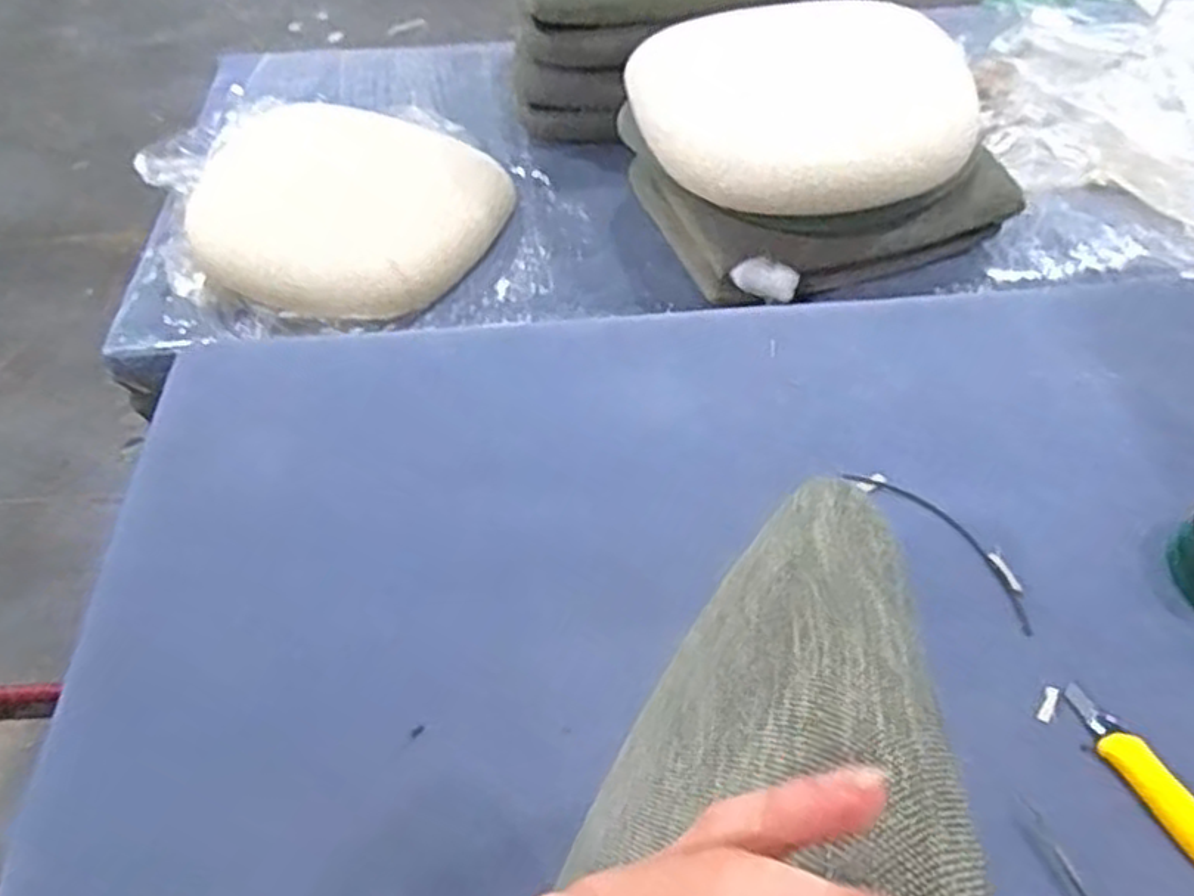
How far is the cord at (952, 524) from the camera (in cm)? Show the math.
Edges: (849, 472), (1033, 632)
Actual size ≈ 22.9 cm
Size in pixels = √((1033 - 849)² + (632 - 472)²) = 244 px
Focal length ≈ 940 px
Distance from the camera = focal length × actual size / size in pixels = 940 × 22.9 / 244 = 88.2 cm
